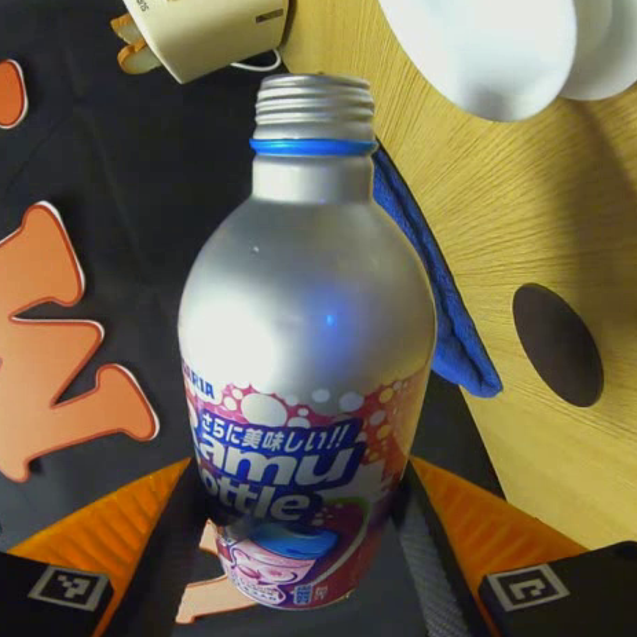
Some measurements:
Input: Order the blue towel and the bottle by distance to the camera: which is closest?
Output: The bottle
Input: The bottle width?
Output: Approximately 2.2 inches
